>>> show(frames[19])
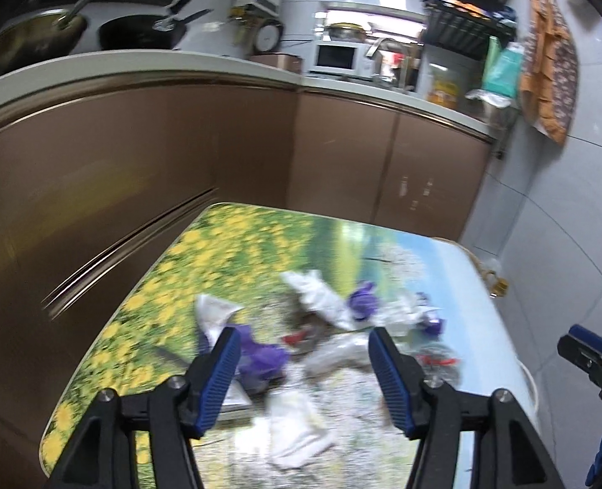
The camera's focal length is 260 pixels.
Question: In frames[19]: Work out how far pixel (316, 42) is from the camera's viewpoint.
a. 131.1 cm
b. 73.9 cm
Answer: a

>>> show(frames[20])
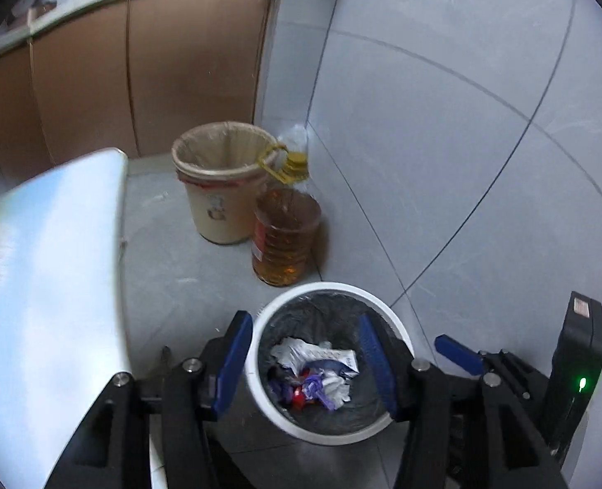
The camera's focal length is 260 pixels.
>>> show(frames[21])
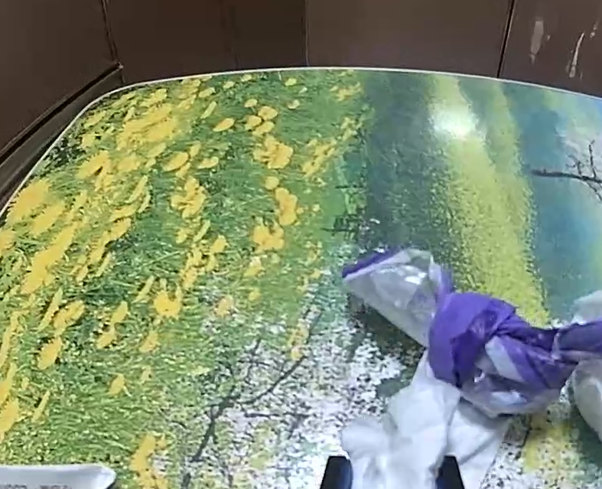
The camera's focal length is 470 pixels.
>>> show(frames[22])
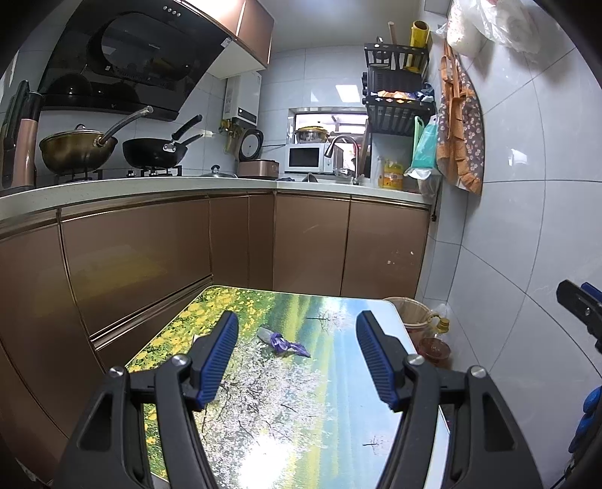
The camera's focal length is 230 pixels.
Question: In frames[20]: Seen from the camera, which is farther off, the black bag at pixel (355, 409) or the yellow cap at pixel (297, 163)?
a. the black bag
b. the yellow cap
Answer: b

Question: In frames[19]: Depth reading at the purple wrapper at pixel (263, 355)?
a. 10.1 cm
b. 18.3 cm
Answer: b

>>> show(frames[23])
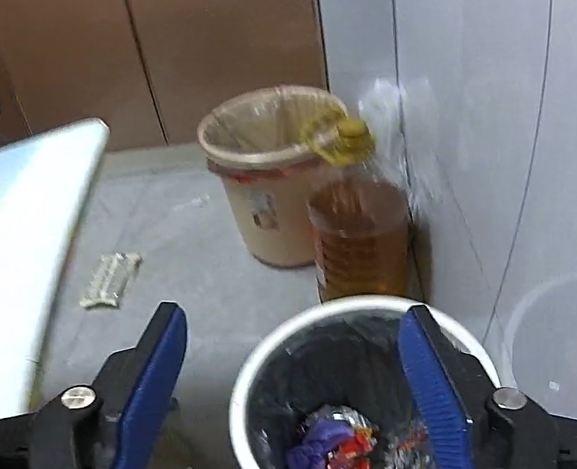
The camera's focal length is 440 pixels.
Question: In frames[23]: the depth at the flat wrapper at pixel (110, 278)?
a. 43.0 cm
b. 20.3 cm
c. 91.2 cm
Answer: c

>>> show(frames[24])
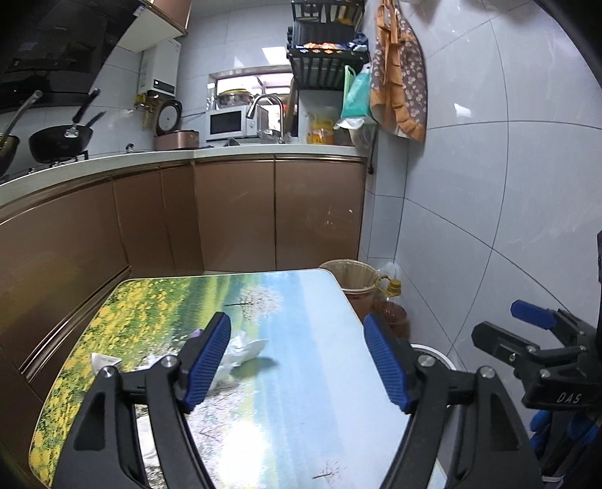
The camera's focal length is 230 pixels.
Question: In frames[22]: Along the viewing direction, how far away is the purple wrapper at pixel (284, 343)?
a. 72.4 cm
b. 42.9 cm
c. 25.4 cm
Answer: b

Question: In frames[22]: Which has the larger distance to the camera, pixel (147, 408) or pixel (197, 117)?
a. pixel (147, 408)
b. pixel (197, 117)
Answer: b

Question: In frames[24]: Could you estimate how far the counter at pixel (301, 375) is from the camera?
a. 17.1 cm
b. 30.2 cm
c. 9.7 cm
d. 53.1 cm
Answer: b

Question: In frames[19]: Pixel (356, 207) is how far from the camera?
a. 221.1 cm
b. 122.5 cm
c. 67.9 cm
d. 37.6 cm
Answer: b

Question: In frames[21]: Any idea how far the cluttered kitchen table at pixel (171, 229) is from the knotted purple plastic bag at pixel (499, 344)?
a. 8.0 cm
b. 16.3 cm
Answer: b

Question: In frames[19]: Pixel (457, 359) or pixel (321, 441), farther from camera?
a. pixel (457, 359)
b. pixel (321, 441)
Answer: a

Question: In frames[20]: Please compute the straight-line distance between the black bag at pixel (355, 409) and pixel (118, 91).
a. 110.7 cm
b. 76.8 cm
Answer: a

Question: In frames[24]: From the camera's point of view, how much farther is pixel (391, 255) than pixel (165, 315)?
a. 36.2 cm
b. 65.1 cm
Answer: b

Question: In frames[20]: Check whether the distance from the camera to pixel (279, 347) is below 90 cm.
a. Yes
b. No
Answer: a

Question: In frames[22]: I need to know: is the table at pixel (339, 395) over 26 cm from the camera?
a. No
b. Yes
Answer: b

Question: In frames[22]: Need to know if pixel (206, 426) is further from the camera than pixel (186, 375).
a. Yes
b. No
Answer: a

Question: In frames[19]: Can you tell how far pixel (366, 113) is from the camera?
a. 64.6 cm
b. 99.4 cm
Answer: b

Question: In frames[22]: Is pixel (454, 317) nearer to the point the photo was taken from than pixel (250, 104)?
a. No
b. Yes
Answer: b

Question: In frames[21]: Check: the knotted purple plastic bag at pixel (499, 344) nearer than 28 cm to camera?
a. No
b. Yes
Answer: b

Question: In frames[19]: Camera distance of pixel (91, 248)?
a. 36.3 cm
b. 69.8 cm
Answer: a

